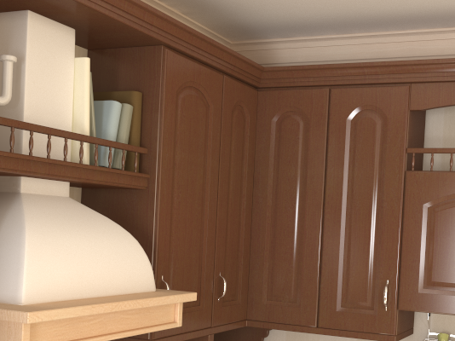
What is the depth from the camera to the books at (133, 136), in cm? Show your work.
Edges: (128, 90), (127, 170)
Physical span across the view ≈ 25.6 cm
Span in pixels = √((128 − 127)² + (170 − 90)²) = 80 px
Focal length ≈ 760 px
Depth = focal length × physical span ÷ span in pixels = 760 × 25.6 ÷ 80 = 243.2 cm
